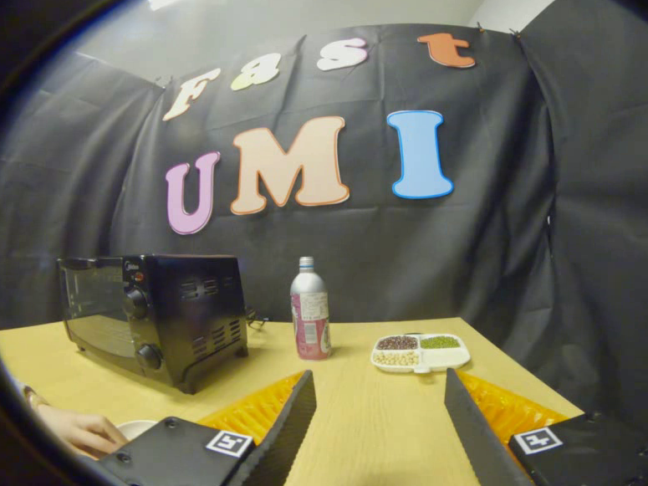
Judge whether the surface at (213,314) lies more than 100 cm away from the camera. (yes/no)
No.

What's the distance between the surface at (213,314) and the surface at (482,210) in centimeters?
71.9 cm.

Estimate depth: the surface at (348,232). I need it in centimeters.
77.6 cm.

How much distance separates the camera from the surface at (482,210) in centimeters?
67.1 cm.

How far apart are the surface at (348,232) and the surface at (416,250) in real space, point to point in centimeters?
20.2 cm.

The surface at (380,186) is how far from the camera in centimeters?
75.3 cm.

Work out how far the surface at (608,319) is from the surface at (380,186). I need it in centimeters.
78.7 cm.

